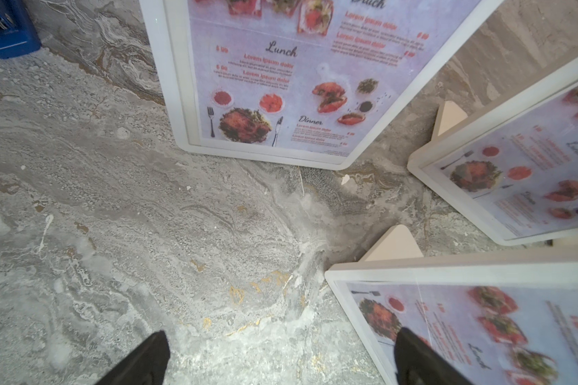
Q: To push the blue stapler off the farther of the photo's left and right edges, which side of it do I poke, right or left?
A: Left.
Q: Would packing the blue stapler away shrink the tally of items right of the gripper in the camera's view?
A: No.
